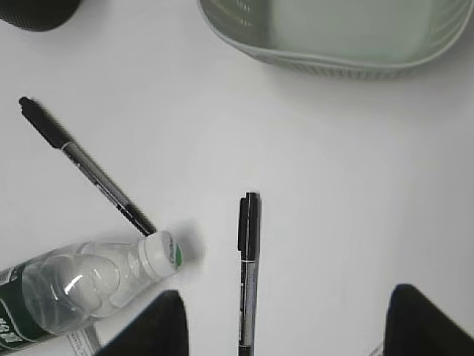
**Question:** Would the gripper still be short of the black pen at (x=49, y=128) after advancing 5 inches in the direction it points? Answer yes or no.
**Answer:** yes

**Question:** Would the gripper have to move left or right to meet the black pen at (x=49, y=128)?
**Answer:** left

